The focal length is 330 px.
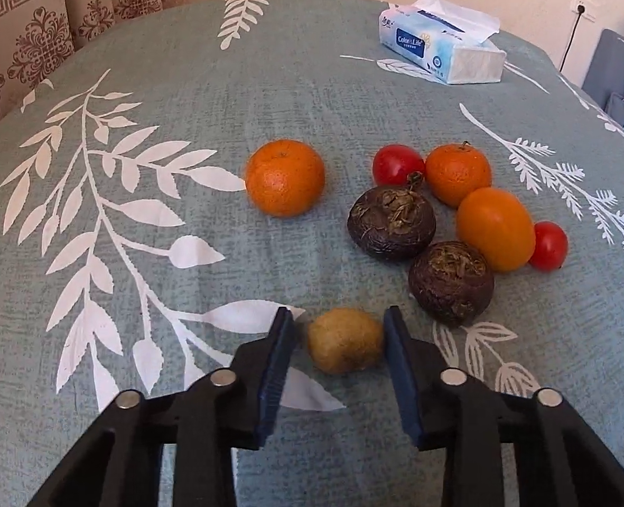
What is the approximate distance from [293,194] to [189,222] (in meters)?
0.06

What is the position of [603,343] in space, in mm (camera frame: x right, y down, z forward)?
(155, 53, 118)

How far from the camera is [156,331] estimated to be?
0.12m

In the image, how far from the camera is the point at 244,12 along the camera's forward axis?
1.107 ft

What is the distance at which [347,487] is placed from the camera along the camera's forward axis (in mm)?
92

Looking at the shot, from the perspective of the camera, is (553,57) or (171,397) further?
(553,57)

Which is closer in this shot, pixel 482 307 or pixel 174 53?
pixel 482 307

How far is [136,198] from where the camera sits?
0.548 ft

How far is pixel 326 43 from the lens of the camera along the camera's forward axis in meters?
0.30

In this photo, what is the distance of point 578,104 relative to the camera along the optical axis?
0.29m

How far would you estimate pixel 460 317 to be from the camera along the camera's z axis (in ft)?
0.39

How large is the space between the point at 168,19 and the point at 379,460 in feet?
1.70

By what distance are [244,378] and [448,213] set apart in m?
0.14

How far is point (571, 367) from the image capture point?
11.3cm

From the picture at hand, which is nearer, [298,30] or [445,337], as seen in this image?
[445,337]

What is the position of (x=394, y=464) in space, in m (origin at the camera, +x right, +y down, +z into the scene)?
(0.028, 0.077, 0.097)

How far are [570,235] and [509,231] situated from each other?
0.275 feet

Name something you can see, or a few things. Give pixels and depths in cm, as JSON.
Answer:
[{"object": "mandarin", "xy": [285, 184], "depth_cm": 14.4}, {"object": "tissue pack", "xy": [441, 48], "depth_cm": 24.3}, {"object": "small brown kiwi-like fruit", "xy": [345, 347], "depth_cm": 10.7}, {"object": "oval orange fruit", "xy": [495, 228], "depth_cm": 13.1}, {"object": "desk", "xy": [288, 85], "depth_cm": 24.0}]
